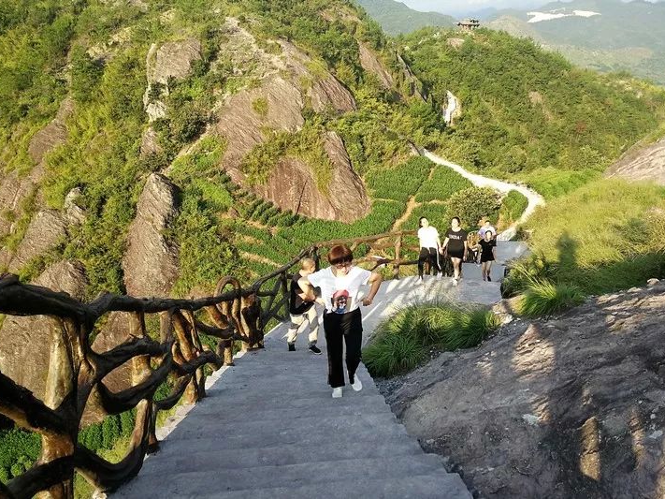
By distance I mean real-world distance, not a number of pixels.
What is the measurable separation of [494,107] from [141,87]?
158 ft

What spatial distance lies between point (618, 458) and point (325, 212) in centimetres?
2340

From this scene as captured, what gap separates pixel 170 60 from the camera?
97.2 feet

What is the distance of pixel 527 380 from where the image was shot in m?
3.21

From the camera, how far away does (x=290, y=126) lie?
26.8 m

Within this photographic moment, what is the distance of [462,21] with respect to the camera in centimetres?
7884

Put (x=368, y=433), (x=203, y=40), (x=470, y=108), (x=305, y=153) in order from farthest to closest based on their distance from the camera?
1. (x=470, y=108)
2. (x=203, y=40)
3. (x=305, y=153)
4. (x=368, y=433)

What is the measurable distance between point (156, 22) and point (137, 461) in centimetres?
4048

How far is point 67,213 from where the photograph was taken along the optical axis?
930 inches

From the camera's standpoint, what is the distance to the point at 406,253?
855 inches

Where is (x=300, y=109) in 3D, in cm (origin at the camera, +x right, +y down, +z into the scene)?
(-210, -927, 2784)

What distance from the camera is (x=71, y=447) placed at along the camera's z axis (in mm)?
1796

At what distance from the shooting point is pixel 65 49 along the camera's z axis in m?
35.9

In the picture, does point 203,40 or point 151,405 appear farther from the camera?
point 203,40

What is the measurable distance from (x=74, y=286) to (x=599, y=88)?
7121 cm

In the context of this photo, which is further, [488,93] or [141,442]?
[488,93]

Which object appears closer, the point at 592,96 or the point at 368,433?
the point at 368,433

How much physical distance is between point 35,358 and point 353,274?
20.7 metres

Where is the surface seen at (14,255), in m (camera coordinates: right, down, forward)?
(-17.88, 0.31, 23.67)

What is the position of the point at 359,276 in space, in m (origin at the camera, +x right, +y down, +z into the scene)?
(0.24, 0.24, 3.79)

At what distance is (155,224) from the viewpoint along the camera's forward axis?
2168 centimetres

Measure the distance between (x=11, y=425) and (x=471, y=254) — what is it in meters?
19.7

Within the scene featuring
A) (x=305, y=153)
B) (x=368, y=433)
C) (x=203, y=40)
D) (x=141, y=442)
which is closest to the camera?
(x=141, y=442)
